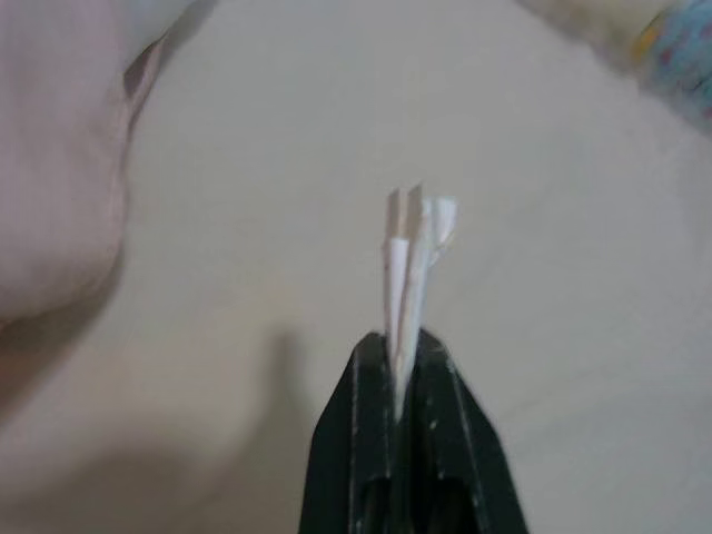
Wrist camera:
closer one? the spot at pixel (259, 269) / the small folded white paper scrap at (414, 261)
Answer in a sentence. Of the spot at pixel (259, 269) and the small folded white paper scrap at (414, 261), the one in front from the camera's view is the small folded white paper scrap at (414, 261).
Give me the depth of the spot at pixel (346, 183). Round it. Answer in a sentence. The spot at pixel (346, 183) is at a depth of 24 centimeters.
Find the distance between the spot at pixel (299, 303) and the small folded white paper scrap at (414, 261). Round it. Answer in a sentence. The distance of the spot at pixel (299, 303) from the small folded white paper scrap at (414, 261) is about 10 centimeters.
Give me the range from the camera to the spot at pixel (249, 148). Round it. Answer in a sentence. The camera sees the spot at pixel (249, 148) at a depth of 24 centimeters.
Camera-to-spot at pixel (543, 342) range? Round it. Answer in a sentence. The spot at pixel (543, 342) lies at roughly 21 centimeters from the camera.
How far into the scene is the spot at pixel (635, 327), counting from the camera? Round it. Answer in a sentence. From where the picture was taken, the spot at pixel (635, 327) is about 23 centimeters away.
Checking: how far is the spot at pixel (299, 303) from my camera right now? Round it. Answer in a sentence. From the viewpoint of this photo, the spot at pixel (299, 303) is 19 centimeters away.
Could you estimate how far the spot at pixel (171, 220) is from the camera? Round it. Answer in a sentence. Looking through the camera, the spot at pixel (171, 220) is about 20 centimeters away.
